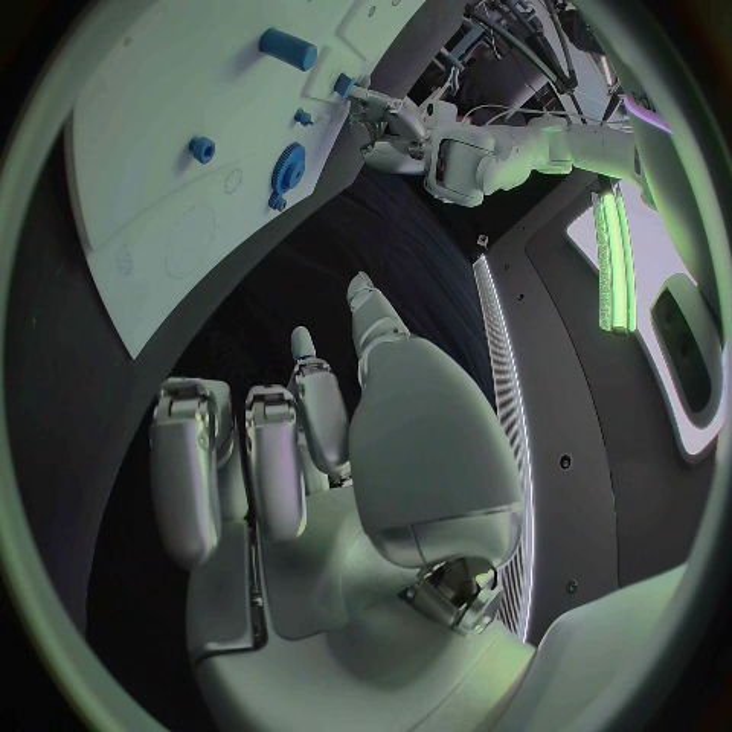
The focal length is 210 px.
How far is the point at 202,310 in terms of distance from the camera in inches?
9.62

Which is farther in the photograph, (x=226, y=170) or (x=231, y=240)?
(x=231, y=240)

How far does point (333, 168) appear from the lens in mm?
410

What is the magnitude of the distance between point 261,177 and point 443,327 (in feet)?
4.80

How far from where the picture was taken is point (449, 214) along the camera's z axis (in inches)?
99.82

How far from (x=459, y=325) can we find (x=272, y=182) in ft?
5.68

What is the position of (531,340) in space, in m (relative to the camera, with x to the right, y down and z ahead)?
(1.533, -0.177, 1.470)

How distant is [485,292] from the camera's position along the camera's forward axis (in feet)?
7.58

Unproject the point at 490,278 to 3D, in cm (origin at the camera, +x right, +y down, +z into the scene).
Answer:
(173.6, -93.5, 234.7)

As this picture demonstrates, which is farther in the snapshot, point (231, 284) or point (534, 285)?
point (534, 285)

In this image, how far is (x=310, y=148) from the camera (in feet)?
0.80

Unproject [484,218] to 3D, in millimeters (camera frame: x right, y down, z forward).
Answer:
(1794, -1704, 2389)

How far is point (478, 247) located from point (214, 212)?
3490mm

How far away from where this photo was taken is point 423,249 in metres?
1.77

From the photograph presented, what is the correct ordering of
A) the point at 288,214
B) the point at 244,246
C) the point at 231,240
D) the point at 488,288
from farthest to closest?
the point at 488,288 → the point at 288,214 → the point at 244,246 → the point at 231,240

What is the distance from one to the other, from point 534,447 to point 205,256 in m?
1.78

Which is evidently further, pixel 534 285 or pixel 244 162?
pixel 534 285

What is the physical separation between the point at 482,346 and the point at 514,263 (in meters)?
1.13

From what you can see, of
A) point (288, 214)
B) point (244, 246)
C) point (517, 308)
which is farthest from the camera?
point (517, 308)

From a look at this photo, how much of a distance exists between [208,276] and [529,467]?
5.735 feet

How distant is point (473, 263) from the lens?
2.85 metres

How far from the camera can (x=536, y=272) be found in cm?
165.0

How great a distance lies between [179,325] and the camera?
20.2cm
